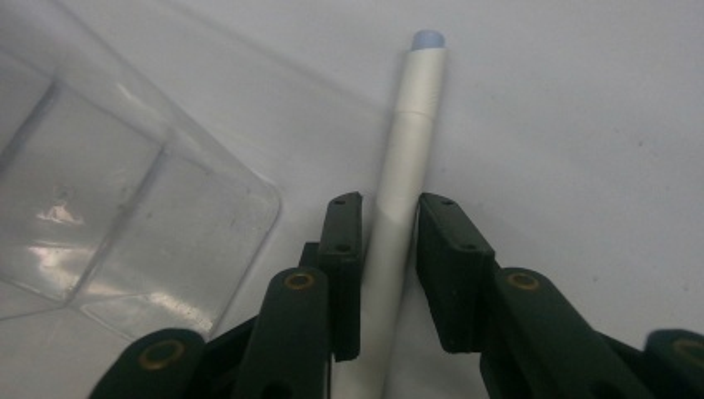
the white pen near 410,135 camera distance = 11.4 centimeters
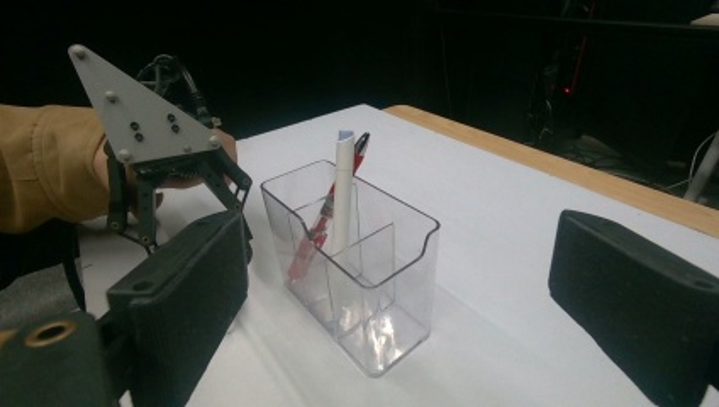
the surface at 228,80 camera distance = 110.2 centimeters
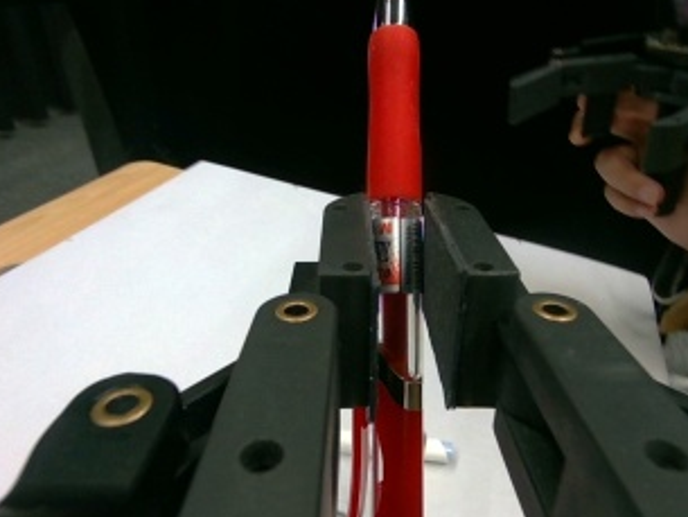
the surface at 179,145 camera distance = 126.4 centimeters
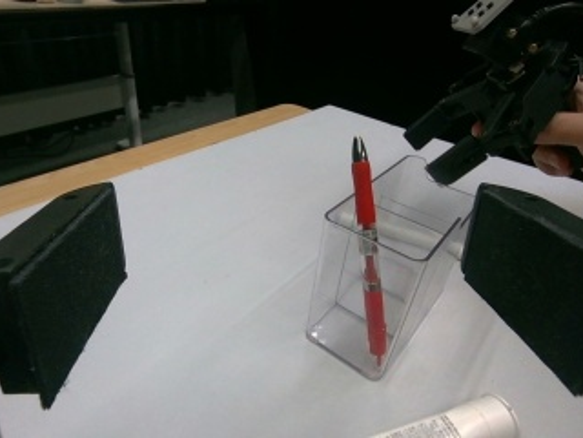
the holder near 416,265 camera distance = 20.5 centimeters
